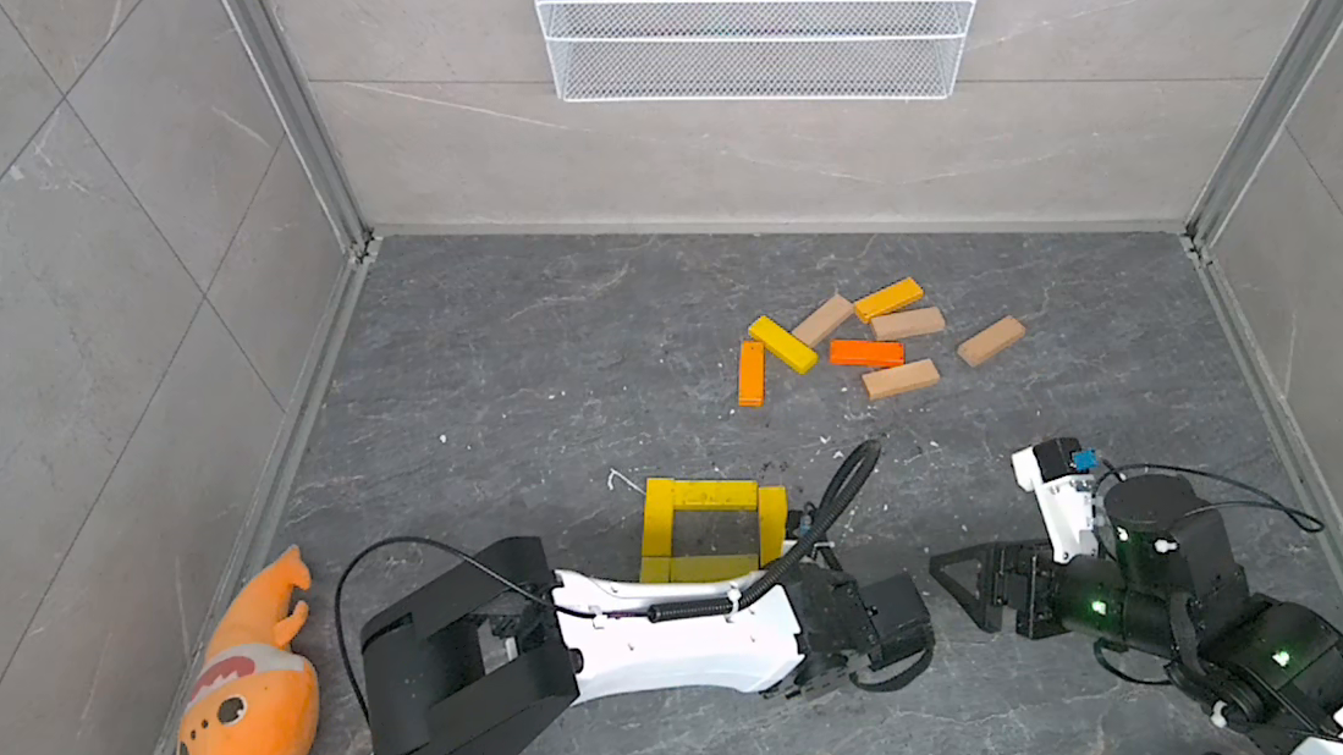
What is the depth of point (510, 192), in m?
1.23
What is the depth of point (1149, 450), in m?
1.02
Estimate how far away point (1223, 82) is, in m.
1.10
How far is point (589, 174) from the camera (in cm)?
118.5
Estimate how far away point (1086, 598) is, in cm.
64.4
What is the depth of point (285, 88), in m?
1.05
